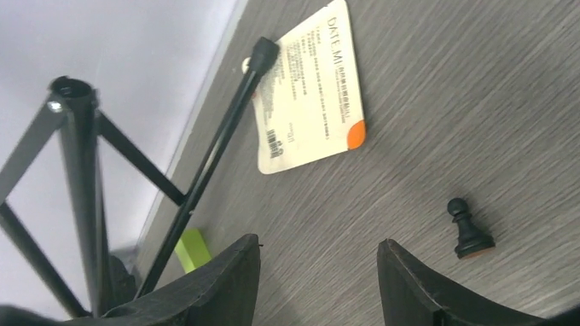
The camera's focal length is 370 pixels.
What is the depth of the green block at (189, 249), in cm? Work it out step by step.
Real span ≈ 3.3 cm
Edges: (177, 256), (205, 242)
Span in the image = √((205 - 177)² + (256 - 242)²) = 31 px
Distance from the camera = focal length × real span / span in the image = 370 × 3.3 / 31 = 39.4 cm
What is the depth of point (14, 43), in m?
0.268
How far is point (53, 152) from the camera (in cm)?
36.6
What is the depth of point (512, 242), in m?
0.194
